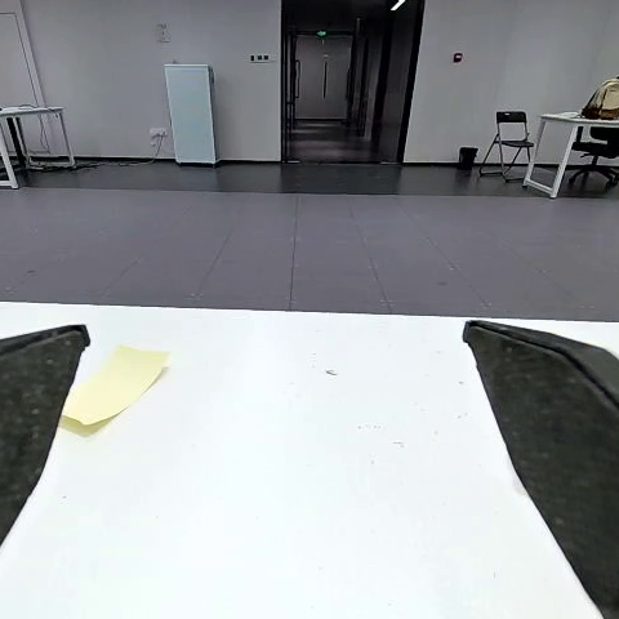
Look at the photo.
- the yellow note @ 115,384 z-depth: 296 mm
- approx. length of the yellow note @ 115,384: 81 mm
